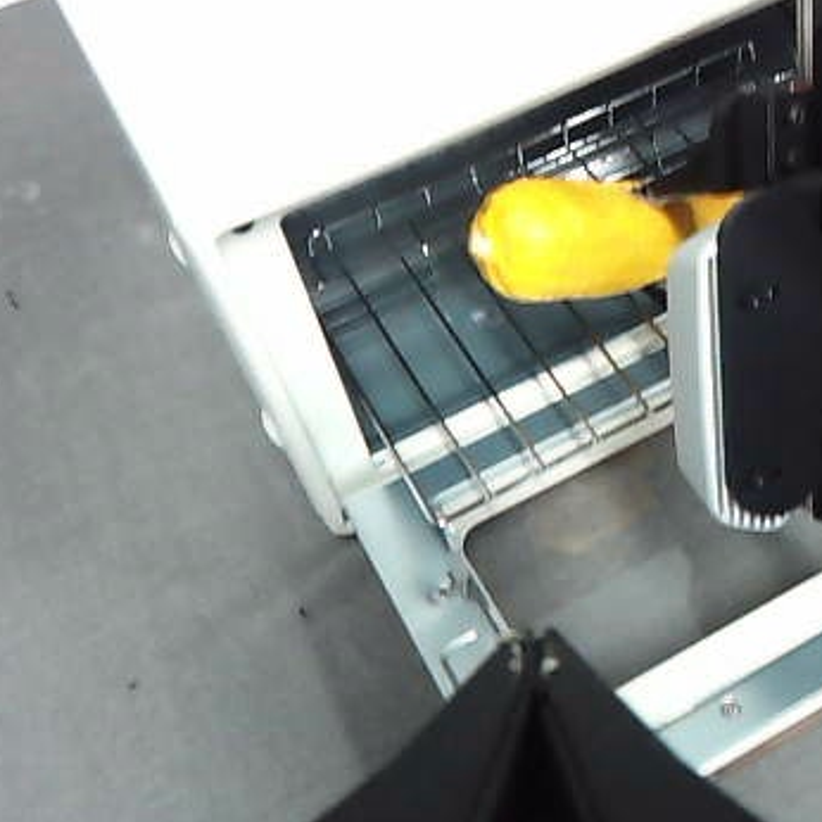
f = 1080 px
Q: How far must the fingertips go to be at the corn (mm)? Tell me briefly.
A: Approximately 211 millimeters.
